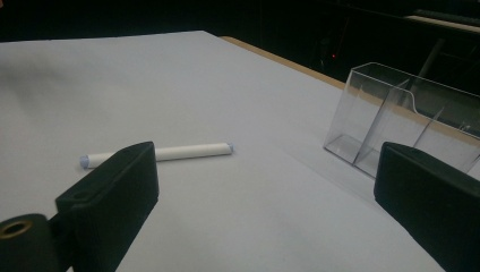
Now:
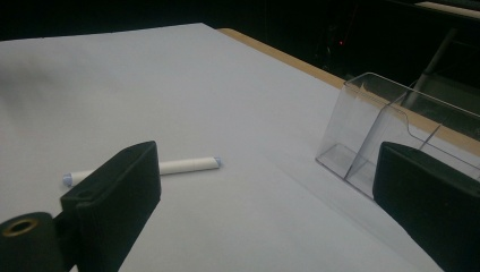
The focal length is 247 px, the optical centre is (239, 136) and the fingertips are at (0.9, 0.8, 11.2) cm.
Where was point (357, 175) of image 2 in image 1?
[364, 161]
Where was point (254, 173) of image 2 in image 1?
[265, 159]
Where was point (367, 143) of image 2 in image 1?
[371, 134]
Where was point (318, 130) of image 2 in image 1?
[323, 123]
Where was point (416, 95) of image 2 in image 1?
[417, 85]
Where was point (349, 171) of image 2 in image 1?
[356, 157]
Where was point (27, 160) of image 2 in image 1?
[42, 145]
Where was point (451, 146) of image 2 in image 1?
[445, 136]
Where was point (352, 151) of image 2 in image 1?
[358, 140]
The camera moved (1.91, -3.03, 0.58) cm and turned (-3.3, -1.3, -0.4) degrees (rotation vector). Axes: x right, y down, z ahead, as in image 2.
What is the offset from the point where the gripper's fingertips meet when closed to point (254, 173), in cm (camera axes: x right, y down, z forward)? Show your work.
Same point in image 1: (265, 159)
Lens distortion: small
Without the rotation = (265, 159) rotated by (3.3, 1.3, 0.4) degrees = (270, 145)
Parallax in y = 145 - 173 = -28 px
Pixels from centre = 145 - 136 = 9 px
Depth = (focal length * move down - pixels from centre * move ahead) / parallax = (247 * (-3.03) - 9 * 0.58) / (-28) = (-748.41 - 5.22) / (-28) = -753.63 / (-28) = 26.9 cm
Right of the camera = (x - centre x) * depth / focal length = (254 - 239) * 26.9 / 247 = 1.6 cm
Down from the camera = (y - centre y) * depth / focal length = (173 - 136) * 26.9 / 247 = 4.0 cm
Offset = (right, down, depth) - fingertips = (1.6, 4.0, 26.9) - (0.9, 0.8, 11.2) = (0.7, 3.2, 15.7) cm
Between the fingers? no
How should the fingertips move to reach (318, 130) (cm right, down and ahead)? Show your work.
Same point in image 1: (323, 123)
Lens distortion: small
Without the rotation = (323, 123) rotated by (3.3, 1.3, 0.4) degrees = (330, 109)
Parallax in y = 109 - 130 = -21 px
Pixels from centre = 109 - 136 = -27 px
Depth = (focal length * move down - pixels from centre * move ahead) / parallax = (247 * (-3.03) - (-27) * 0.58) / (-21) = (-748.41 - (-15.66)) / (-21) = -732.75 / (-21) = 34.9 cm
Right of the camera = (x - centre x) * depth / focal length = (318 - 239) * 34.9 / 247 = 11.2 cm
Down from the camera = (y - centre y) * depth / focal length = (130 - 136) * 34.9 / 247 = -0.8 cm
Offset = (right, down, depth) - fingertips = (11.2, -0.8, 34.9) - (0.9, 0.8, 11.2) = (10.3, -1.6, 23.7) cm
Between the fingers? no
